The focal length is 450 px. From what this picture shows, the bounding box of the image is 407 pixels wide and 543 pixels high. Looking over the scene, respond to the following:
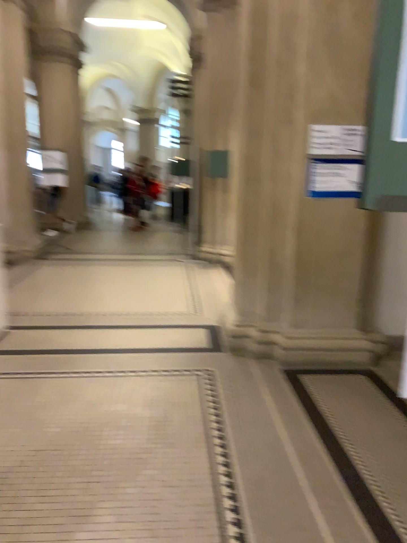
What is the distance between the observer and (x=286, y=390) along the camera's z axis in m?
3.14

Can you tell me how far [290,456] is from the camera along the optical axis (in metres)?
2.40

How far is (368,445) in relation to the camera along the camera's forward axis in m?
2.50

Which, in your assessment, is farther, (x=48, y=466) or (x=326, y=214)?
(x=326, y=214)

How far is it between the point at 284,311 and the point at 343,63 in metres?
1.87

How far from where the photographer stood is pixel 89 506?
2.01 meters

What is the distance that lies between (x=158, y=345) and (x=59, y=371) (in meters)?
0.87

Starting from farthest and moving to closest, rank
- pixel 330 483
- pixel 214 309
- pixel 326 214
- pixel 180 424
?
pixel 214 309
pixel 326 214
pixel 180 424
pixel 330 483

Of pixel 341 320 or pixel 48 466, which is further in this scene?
pixel 341 320

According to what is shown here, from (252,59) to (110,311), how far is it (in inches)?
108

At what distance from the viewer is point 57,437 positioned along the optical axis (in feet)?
8.28

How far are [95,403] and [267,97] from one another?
2521 mm

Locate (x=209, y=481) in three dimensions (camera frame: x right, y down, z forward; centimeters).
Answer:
(3, 102, 219)

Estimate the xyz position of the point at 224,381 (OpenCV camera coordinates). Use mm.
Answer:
(146, 802, 3240)

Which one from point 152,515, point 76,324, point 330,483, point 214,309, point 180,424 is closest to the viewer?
point 152,515

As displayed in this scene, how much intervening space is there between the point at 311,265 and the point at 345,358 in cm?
78

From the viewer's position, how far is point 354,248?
11.4 ft

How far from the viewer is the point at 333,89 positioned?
3.23m

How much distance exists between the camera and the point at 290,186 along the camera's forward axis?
3430 mm

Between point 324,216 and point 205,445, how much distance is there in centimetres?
189

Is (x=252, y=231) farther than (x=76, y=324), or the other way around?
(x=76, y=324)

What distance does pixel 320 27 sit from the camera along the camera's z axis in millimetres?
3127

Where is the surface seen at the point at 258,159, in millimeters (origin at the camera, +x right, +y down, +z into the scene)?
(427, -872, 3555)
